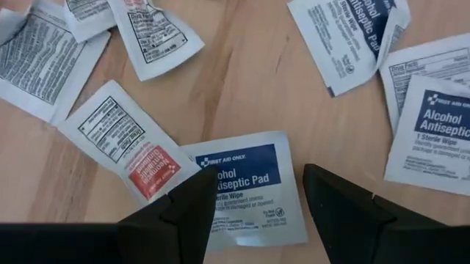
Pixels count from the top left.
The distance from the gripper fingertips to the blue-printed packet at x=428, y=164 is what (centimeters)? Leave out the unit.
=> 7.1
